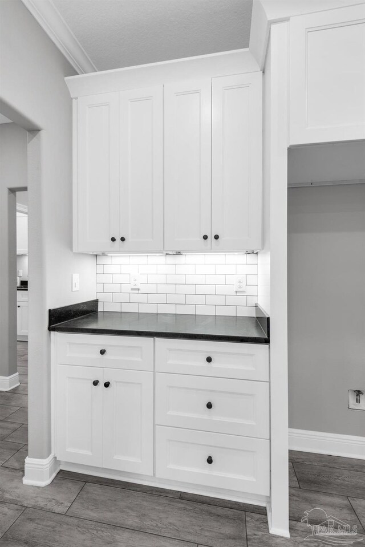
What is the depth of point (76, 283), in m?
2.186
